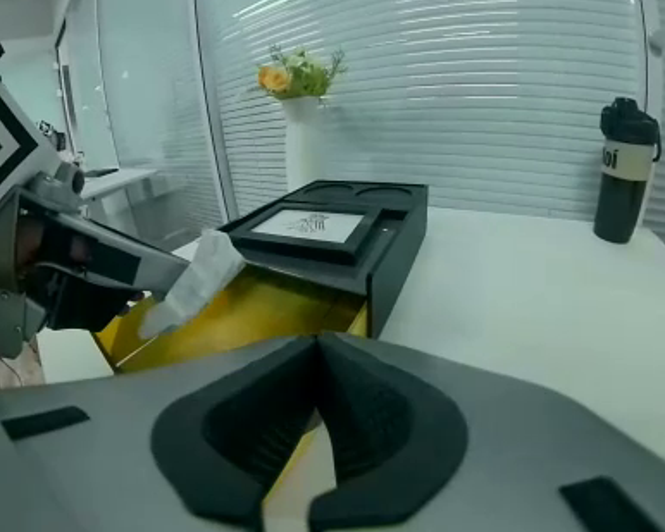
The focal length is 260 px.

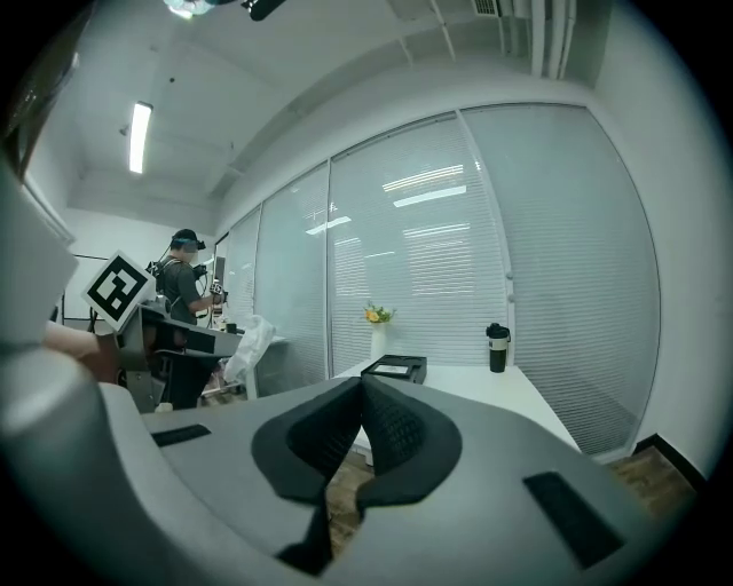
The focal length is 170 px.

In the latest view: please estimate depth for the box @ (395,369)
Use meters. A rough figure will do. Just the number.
0.61
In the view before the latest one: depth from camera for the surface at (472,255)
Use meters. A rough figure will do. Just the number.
0.34
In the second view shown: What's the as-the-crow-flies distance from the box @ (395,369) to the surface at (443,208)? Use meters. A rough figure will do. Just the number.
0.85
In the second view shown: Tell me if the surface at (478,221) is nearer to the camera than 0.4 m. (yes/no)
No
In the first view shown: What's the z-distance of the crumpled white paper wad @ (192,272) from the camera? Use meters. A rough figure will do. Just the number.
0.16
